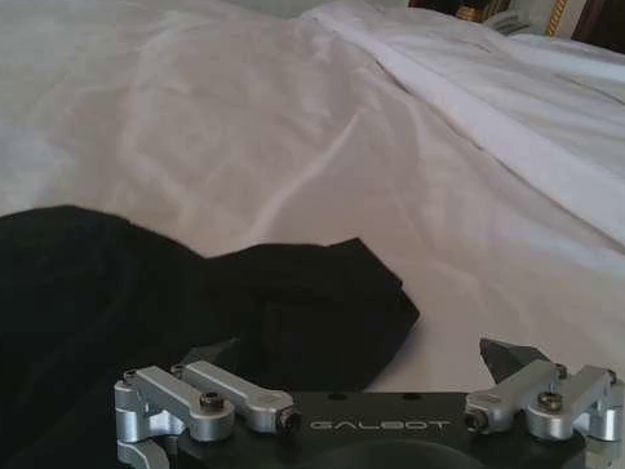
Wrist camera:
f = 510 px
Figure out whether the spot at pixel x=351, y=17 or the spot at pixel x=235, y=61 is nearer the camera.
Weighing the spot at pixel x=235, y=61 against the spot at pixel x=351, y=17 for camera distance, the nearer is the spot at pixel x=235, y=61.
Depth to the spot at pixel x=257, y=41, please.
The distance between the camera and the spot at pixel x=257, y=41 comes out to 79.9 cm.
For this image, determine the depth of the spot at pixel x=375, y=106.
The photo places the spot at pixel x=375, y=106 at a depth of 63.7 cm.
Tell which is farther away: the spot at pixel x=408, y=216 or the spot at pixel x=80, y=467.
Comparing how far the spot at pixel x=408, y=216 and the spot at pixel x=80, y=467 are from the camera, the farther is the spot at pixel x=408, y=216.
